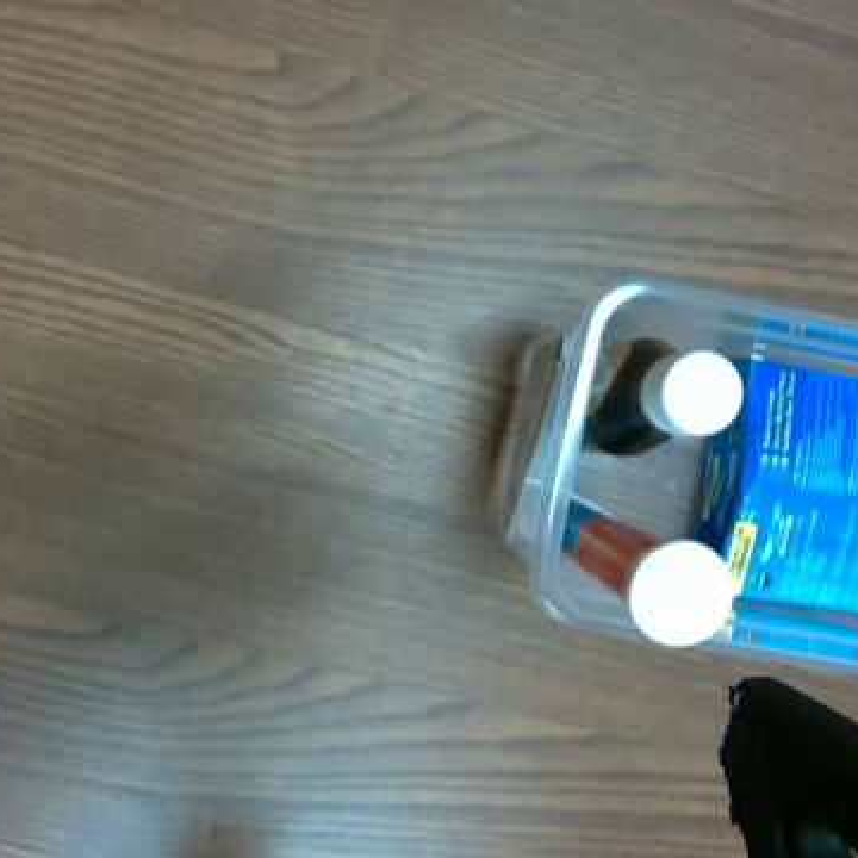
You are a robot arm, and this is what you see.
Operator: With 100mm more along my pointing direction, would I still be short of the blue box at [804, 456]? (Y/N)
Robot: Y
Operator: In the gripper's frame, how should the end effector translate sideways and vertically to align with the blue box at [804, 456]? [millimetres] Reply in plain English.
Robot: The gripper should go 208mm to the right and 94mm down.
